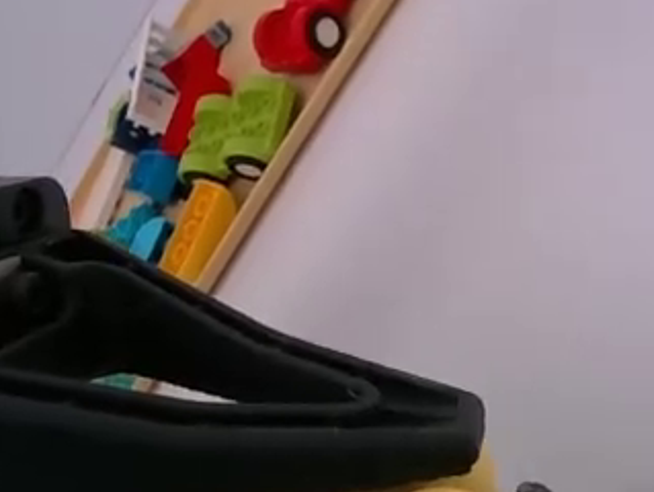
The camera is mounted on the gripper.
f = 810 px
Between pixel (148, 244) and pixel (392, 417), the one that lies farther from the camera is pixel (148, 244).
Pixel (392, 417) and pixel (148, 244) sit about 44.8 cm from each other.
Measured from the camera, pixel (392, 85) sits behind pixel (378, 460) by 34.7 cm.
